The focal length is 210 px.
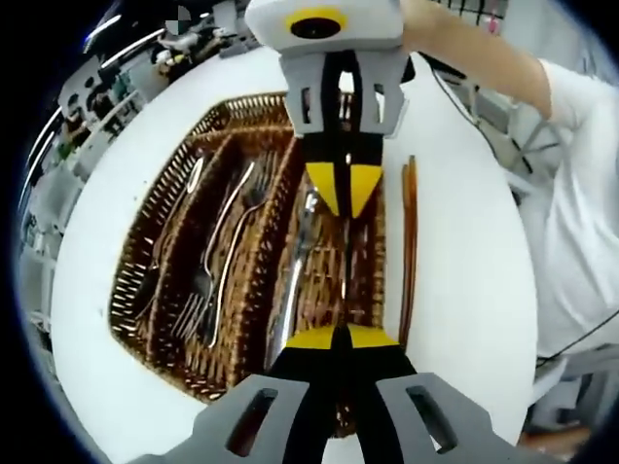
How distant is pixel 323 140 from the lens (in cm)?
13.9

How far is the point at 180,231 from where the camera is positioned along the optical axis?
0.163 metres

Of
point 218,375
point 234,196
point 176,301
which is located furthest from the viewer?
point 234,196

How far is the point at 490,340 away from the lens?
8.6 centimetres

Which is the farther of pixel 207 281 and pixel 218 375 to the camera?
pixel 207 281

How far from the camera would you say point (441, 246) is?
14.5 cm

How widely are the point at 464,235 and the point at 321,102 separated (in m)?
0.157

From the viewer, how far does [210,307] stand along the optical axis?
16.5cm

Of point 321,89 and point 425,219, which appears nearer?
point 321,89

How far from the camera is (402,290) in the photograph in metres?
0.143

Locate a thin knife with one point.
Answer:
(346,276)

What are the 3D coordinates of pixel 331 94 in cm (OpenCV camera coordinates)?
(1.4, -10.7, 13.4)

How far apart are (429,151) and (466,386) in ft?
0.821

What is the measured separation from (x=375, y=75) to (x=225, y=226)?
182 mm

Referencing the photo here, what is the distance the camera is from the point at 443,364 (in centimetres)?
9.6

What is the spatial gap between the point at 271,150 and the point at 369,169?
0.127m

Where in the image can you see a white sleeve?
(572, 194)

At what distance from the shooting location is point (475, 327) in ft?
0.320

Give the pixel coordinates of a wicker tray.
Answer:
(246, 111)

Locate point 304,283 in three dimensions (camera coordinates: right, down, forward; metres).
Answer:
(-0.004, 0.038, 0.150)

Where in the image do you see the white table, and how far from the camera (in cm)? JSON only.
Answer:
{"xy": [465, 291], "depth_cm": 11.6}
